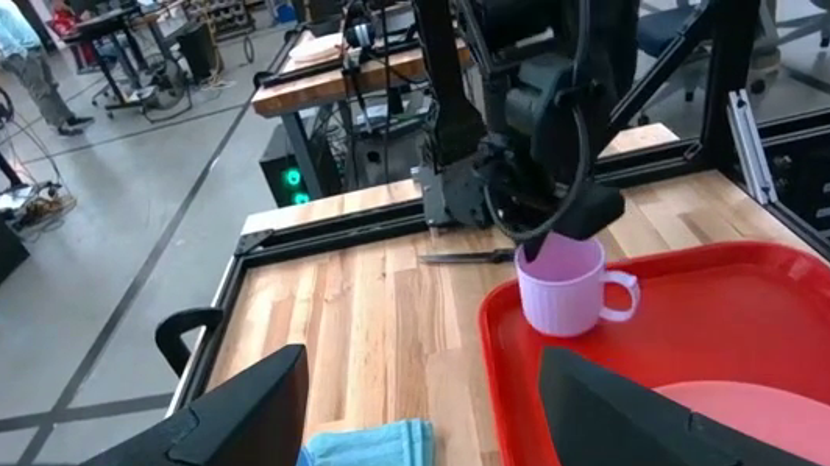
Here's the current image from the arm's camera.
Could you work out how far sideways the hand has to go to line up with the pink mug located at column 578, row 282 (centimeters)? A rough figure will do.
Should be 18 centimeters right.
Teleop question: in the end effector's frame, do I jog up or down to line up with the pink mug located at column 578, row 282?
Go down.
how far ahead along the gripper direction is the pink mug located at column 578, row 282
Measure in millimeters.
375 millimeters along the approach axis.
